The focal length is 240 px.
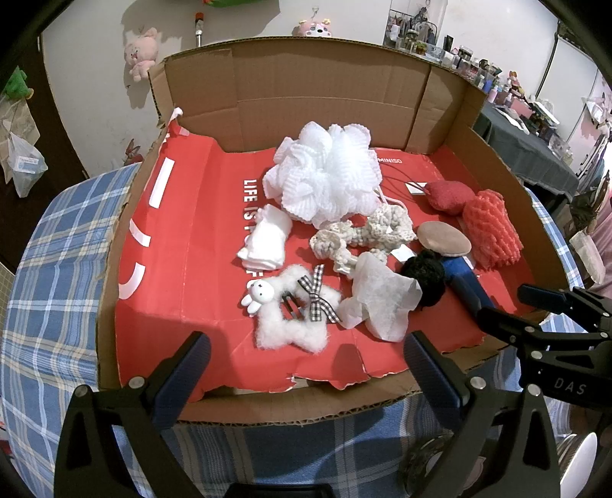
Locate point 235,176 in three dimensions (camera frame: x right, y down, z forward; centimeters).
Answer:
(-7.4, -9.4, 22.6)

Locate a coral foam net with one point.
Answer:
(492, 230)

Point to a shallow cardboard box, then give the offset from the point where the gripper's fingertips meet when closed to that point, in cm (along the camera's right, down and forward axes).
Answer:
[268,103], offset (-4.0, -20.5, 7.0)

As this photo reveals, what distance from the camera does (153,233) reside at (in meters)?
0.15

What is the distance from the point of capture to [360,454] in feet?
0.38

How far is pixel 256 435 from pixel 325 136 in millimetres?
208

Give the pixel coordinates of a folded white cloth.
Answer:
(265, 241)

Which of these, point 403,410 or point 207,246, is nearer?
point 403,410

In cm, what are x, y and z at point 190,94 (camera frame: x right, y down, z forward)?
(-11.7, -17.2, 16.8)

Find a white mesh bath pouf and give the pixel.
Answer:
[325, 176]

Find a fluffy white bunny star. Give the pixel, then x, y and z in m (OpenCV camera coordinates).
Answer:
(290, 310), at (-0.010, 0.029, 0.152)

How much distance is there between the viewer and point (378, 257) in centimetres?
16.4

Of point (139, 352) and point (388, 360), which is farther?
point (388, 360)

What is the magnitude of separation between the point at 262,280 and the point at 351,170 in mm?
95

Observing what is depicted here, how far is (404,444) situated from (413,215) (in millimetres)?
207

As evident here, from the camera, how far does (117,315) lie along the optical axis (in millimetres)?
95

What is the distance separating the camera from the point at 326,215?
16.1 cm

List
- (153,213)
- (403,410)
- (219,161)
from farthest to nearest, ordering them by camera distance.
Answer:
(219,161) → (153,213) → (403,410)

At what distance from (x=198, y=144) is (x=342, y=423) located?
276 mm

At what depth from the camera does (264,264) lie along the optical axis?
164 mm

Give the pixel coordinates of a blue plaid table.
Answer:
(49, 267)

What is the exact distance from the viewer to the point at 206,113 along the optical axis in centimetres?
19.3

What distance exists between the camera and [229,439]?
0.11 meters
